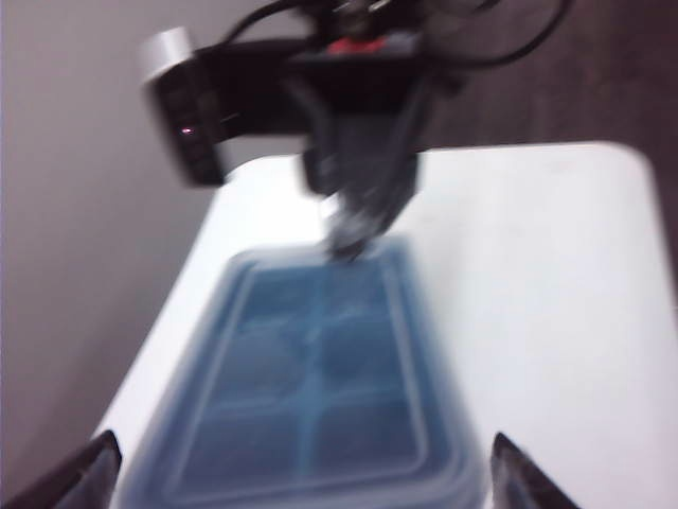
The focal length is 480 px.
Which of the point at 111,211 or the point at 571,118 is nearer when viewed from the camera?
the point at 111,211

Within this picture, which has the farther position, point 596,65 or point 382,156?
point 596,65

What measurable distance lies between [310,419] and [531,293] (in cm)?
20.4

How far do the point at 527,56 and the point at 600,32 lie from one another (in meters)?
0.313

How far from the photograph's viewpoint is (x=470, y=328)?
0.386 metres

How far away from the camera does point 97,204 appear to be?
0.809 metres

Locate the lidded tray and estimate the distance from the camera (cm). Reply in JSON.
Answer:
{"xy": [308, 383], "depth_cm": 38.2}

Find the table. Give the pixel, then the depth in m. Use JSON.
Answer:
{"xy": [530, 266], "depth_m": 0.414}

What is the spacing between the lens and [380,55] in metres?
0.191

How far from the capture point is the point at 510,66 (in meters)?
1.936

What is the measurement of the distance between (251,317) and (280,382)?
7.8 cm

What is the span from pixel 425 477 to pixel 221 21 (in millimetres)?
1081

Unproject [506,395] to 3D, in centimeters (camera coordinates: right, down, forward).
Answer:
(11.3, 9.9, 34.4)

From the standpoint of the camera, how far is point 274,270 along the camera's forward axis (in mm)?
477

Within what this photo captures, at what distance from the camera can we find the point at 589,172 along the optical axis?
1.555ft

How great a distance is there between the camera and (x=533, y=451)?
1.036 ft

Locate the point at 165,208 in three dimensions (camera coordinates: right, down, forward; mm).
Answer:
(-364, -95, 965)

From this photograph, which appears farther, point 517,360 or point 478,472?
point 517,360

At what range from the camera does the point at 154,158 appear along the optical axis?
0.921 m
